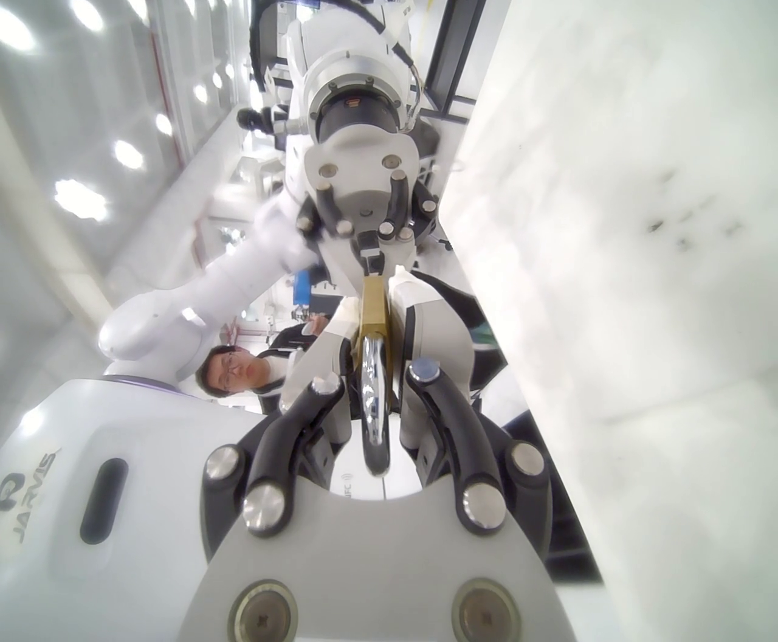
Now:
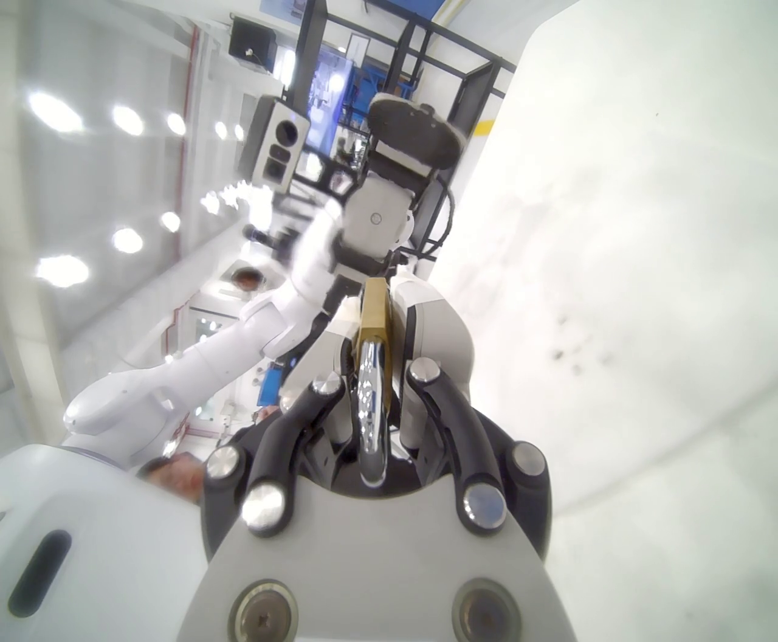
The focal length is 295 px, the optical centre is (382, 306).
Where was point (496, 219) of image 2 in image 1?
[561, 42]
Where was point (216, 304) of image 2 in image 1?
[232, 210]
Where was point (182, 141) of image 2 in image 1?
[148, 25]
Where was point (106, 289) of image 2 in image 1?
[124, 210]
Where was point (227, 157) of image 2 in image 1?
[203, 34]
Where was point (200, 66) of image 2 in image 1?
out of view
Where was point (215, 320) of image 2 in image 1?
[235, 227]
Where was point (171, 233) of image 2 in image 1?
[169, 138]
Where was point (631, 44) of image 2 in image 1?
out of view
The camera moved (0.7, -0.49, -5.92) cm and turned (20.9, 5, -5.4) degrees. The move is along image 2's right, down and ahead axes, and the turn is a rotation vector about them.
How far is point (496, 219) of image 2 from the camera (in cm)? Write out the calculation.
Same point in image 1: (561, 42)
Lens distortion: too large to triangulate
Depth by eye ≈ 43.6 cm
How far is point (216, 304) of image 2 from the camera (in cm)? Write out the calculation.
Same point in image 1: (232, 210)
Lens distortion: small
With the camera's turn undone = (232, 210) rotated by (-20.9, -5, 5.4) degrees = (213, 304)
Disparity in x = 213 − 216 = -3 px, too small to triangulate
Depth by eye ≈ 521.7 cm
